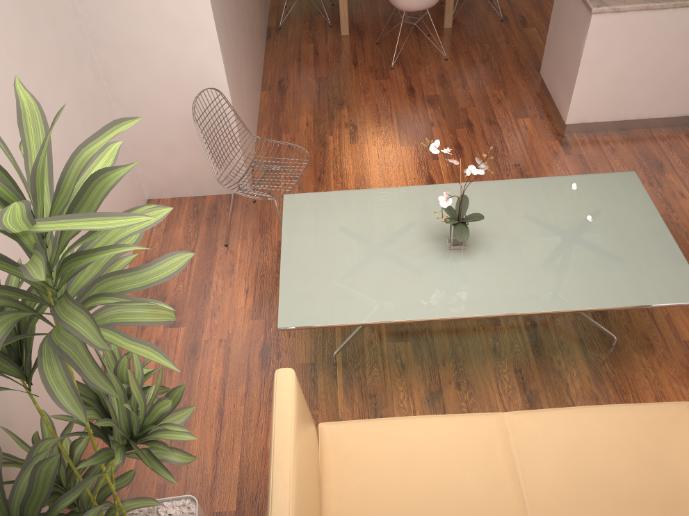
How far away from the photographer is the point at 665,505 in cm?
214

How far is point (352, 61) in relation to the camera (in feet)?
18.2

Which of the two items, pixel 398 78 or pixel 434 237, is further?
pixel 398 78

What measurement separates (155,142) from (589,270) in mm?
2719

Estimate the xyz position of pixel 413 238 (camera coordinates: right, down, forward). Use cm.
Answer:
(34, -9, 302)

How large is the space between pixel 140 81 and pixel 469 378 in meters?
2.54

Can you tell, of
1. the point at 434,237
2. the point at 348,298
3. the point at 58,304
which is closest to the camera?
the point at 58,304

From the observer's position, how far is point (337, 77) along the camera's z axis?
5.36 metres

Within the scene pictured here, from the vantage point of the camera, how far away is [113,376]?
153cm

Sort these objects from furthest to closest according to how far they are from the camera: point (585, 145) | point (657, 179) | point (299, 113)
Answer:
1. point (299, 113)
2. point (585, 145)
3. point (657, 179)

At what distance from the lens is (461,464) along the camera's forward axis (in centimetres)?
228

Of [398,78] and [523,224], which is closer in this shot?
[523,224]

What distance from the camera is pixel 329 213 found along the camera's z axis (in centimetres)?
319

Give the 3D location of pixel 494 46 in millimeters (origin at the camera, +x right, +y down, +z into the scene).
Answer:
(1316, -1839, 5591)

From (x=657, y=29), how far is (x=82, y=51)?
11.4 ft

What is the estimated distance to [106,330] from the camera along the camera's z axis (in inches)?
58.2

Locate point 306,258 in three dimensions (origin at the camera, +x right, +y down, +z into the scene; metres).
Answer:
(-0.18, 0.01, 2.96)

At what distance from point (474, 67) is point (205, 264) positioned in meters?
2.98

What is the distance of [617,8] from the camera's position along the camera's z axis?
156 inches

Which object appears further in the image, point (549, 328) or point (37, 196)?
point (549, 328)

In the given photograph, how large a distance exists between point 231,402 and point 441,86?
3288mm

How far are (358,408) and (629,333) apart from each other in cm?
150

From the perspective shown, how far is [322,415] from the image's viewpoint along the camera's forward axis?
2.96 metres
